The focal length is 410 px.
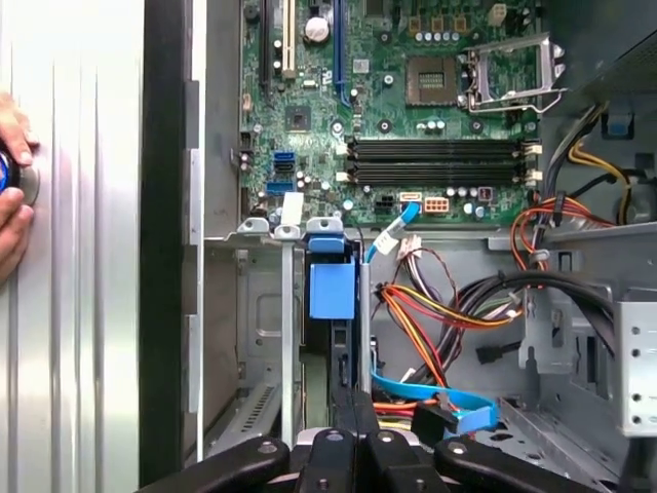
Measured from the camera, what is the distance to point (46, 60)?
1.188 ft

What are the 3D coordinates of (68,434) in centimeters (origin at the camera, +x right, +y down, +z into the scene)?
(-23.2, 16.3, 35.8)

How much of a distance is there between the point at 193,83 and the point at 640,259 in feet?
0.810

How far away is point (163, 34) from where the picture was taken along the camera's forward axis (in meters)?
0.182

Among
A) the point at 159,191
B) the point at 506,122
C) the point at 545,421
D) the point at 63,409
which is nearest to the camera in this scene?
the point at 159,191

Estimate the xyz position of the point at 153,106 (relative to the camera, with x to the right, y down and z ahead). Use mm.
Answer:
(-79, -66, 181)

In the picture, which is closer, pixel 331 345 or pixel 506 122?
pixel 331 345

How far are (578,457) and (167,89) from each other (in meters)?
0.300

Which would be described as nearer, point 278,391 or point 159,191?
point 159,191

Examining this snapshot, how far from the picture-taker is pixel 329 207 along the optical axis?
13.19 inches

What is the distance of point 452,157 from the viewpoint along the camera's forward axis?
1.074 feet

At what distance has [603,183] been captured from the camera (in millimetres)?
337

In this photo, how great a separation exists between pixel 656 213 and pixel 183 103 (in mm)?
370

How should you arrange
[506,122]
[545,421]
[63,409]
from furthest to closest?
[63,409], [506,122], [545,421]

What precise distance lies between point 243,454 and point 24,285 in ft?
1.194

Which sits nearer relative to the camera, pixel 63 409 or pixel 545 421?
pixel 545 421

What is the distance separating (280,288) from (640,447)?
255 millimetres

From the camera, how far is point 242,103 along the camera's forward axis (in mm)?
338

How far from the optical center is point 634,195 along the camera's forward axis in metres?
0.334

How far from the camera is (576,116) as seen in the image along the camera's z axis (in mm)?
336

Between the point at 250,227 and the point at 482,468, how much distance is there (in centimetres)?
13.9

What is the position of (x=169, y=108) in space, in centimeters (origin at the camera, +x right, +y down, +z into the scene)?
(-7.1, -6.5, 18.1)

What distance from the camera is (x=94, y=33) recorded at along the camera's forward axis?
361 mm
